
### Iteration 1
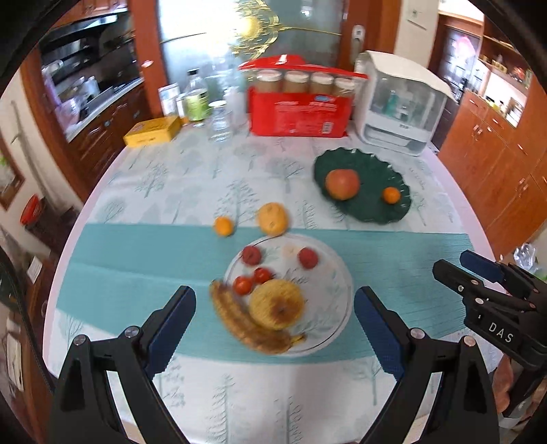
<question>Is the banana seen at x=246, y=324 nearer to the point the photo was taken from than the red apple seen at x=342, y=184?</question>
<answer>Yes</answer>
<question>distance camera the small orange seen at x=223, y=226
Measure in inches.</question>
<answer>13.5 inches</answer>

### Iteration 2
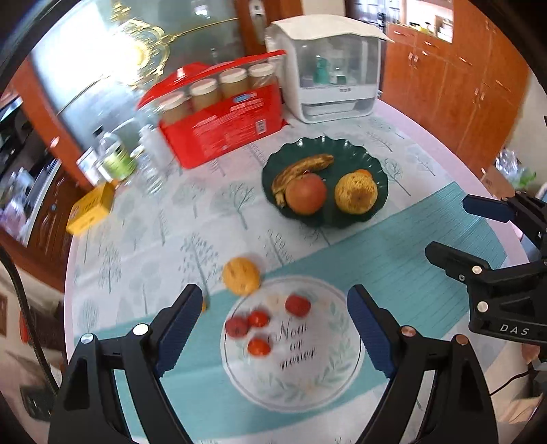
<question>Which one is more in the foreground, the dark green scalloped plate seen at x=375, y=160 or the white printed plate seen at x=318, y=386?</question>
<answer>The white printed plate</answer>
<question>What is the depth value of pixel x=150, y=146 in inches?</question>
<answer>17.0 inches</answer>

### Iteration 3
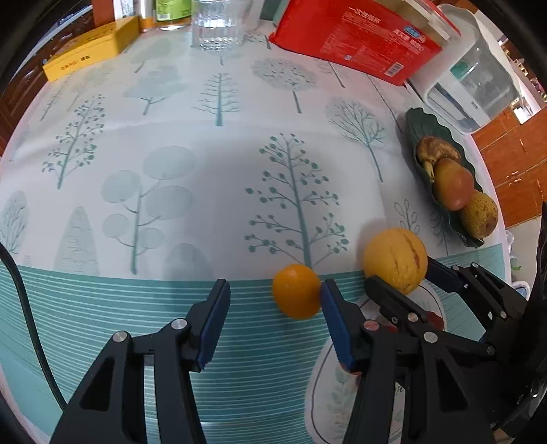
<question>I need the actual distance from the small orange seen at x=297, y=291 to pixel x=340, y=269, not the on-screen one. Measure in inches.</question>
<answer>2.3 inches</answer>

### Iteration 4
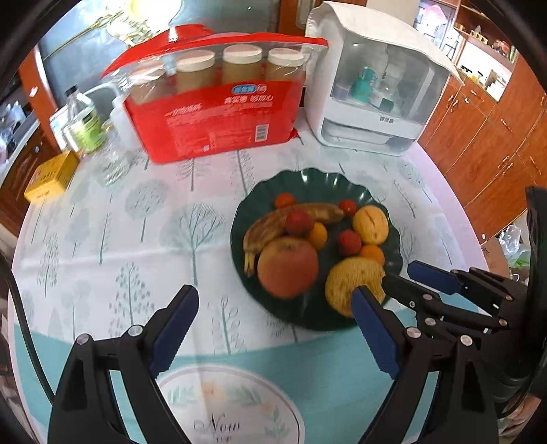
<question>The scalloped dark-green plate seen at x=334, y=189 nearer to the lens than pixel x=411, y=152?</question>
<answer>Yes</answer>
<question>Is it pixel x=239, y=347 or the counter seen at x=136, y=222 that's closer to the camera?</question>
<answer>Pixel x=239, y=347</answer>
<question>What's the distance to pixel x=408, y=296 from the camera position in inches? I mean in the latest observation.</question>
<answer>4.8 inches</answer>
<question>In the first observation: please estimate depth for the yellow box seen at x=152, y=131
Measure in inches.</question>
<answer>20.1 inches</answer>
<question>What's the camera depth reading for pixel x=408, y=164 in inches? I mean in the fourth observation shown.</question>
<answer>15.9 inches</answer>
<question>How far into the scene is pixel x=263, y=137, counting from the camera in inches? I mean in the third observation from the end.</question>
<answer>19.4 inches</answer>
